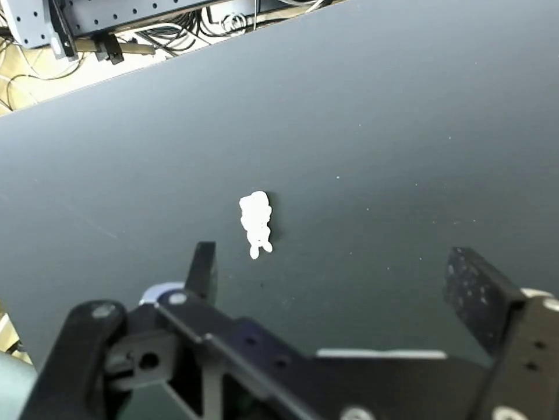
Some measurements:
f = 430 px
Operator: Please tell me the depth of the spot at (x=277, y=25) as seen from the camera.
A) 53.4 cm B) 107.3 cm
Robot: A)
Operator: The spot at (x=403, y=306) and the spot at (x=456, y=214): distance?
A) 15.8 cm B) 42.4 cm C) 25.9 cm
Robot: A)
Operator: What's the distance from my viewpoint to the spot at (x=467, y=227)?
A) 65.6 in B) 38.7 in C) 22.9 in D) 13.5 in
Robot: C)
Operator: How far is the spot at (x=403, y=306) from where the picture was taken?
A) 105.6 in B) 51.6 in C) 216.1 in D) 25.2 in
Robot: D)
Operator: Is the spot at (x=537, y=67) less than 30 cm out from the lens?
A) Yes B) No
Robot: B)
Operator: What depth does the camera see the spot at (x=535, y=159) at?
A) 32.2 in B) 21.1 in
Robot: B)
